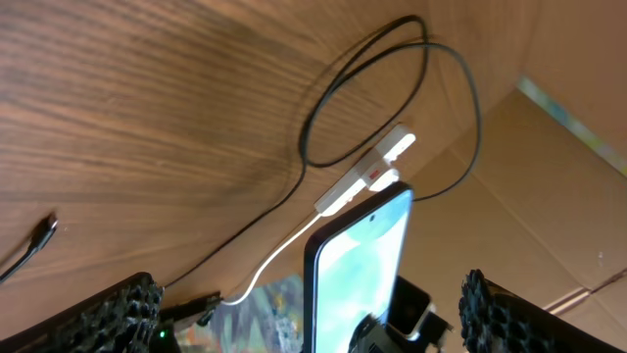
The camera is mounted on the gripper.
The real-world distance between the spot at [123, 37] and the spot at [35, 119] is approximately 67 millimeters.
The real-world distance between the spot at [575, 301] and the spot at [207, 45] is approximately 875 millimeters.
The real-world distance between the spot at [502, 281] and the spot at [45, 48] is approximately 890 millimeters.
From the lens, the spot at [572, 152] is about 709 millimeters away.
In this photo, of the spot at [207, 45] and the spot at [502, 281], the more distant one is the spot at [502, 281].
